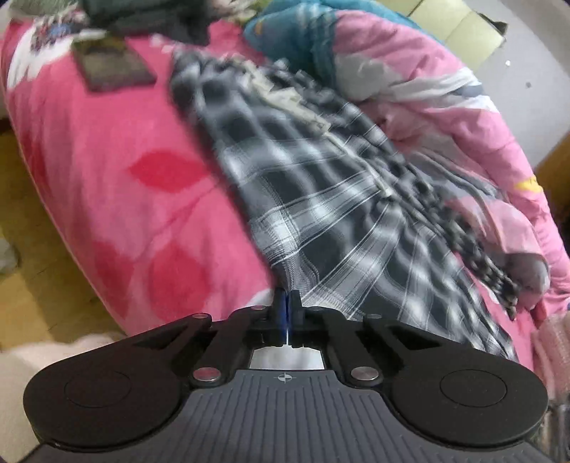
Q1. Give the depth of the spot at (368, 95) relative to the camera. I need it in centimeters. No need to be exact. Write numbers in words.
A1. forty-six centimetres

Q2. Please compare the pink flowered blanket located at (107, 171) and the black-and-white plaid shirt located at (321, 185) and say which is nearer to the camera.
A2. the pink flowered blanket

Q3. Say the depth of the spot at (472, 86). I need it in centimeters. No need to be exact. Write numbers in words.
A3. thirty-nine centimetres

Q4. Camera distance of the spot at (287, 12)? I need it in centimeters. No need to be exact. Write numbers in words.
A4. thirty-seven centimetres

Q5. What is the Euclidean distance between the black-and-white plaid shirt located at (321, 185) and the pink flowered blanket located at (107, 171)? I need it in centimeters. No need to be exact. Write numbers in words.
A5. seventeen centimetres

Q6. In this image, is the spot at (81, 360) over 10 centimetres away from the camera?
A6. no

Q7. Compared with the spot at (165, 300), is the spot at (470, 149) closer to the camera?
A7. no

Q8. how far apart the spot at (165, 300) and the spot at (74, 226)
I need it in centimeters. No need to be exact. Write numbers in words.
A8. ten centimetres

